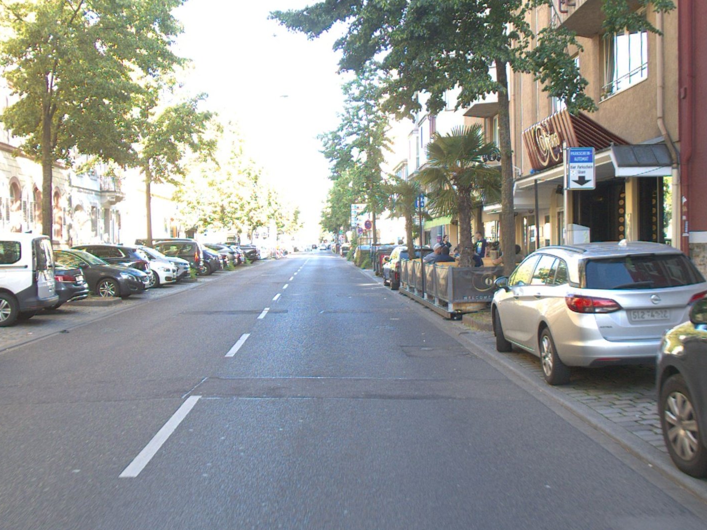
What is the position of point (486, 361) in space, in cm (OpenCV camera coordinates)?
(174, 120, 1060)

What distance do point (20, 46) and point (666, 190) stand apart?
48.3 ft

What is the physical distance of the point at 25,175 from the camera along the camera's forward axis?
3360cm

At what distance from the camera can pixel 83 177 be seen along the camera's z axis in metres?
41.6

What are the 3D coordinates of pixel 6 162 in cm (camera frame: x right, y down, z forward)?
(-1368, -384, 3159)

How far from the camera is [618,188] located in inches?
943

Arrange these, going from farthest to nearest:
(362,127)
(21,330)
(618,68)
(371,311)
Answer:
(362,127)
(618,68)
(371,311)
(21,330)

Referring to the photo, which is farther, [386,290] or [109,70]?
[386,290]

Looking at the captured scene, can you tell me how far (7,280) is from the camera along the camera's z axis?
15978 millimetres

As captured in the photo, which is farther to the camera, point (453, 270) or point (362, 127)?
point (362, 127)

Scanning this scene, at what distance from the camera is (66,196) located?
38.9 metres

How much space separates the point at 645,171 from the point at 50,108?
15426 millimetres

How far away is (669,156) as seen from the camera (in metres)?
16.6

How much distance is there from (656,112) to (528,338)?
953 cm

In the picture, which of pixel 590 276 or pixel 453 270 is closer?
pixel 590 276

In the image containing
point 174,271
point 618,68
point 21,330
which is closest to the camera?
point 21,330

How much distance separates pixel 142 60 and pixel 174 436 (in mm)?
19400

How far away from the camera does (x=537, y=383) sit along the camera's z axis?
30.1 ft

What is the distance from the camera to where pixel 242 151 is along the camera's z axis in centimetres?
6281

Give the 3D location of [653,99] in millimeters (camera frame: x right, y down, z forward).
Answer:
(6597, -3468, 17832)

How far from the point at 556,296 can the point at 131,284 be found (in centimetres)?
1738

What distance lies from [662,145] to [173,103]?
2212 centimetres

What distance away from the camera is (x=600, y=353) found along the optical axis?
8.24 meters
